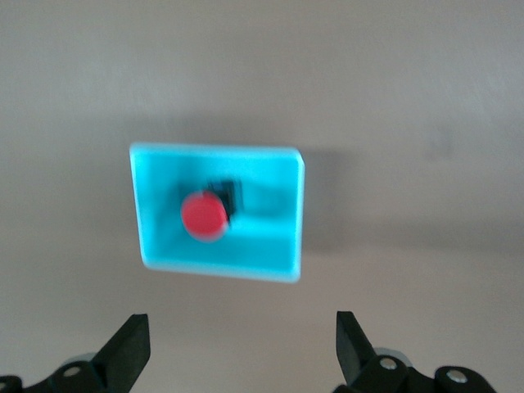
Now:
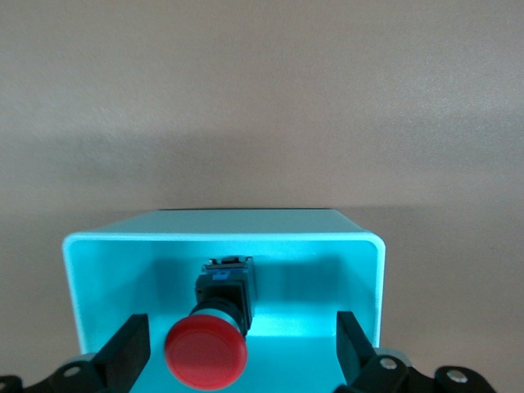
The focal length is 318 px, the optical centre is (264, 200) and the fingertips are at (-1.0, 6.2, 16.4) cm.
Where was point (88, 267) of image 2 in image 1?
[143, 174]
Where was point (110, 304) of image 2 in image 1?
[153, 198]
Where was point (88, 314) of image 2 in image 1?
[141, 198]
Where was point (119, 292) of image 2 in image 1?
[158, 194]
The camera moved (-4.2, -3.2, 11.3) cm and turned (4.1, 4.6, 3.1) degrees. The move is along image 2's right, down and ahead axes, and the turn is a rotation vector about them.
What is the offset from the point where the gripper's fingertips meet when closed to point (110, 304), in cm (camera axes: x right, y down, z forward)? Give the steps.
Match in image 1: (153, 198)
Lens distortion: small
Corrected for the turn = (153, 198) rotated by (-4.1, -4.6, -3.1) degrees = (124, 228)
Shift in y = 228 - 304 = -76 px
Pixels from centre = 228 - 200 = 28 px
Depth = (focal length × move down - pixels from centre × move ahead) / shift = (318 × (-3.2) - 28 × 11.3) / (-76) = (-1017.6 - 316.4) / (-76) = -1334 / (-76) = 17.6 cm
Right of the camera ≈ -8.6 cm
Down from the camera ≈ 5.9 cm
Offset = (right, down, depth) - fingertips = (-8.6, 5.9, 17.6) - (-1.0, 6.2, 16.4) = (-7.6, -0.3, 1.2) cm
Is that point where the fingertips would close? no
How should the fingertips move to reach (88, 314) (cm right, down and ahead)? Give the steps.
Match in image 1: (141, 198)
Lens distortion: small
Corrected for the turn = (141, 198) rotated by (-4.1, -4.6, -3.1) degrees = (111, 229)
Shift in y = 229 - 314 = -85 px
Pixels from centre = 229 - 200 = 29 px
Depth = (focal length × move down - pixels from centre × move ahead) / shift = (318 × (-3.2) - 29 × 11.3) / (-85) = (-1017.6 - 327.7) / (-85) = -1345.3 / (-85) = 15.8 cm
Right of the camera = (x - centre x) × depth / focal length = (88 - 264) × 15.8 / 318 = -8.7 cm
Down from the camera = (y - centre y) × depth / focal length = (314 - 200) × 15.8 / 318 = 5.7 cm
Offset = (right, down, depth) - fingertips = (-8.7, 5.7, 15.8) - (-1.0, 6.2, 16.4) = (-7.7, -0.5, -0.6) cm
Is that point where the fingertips would close? no
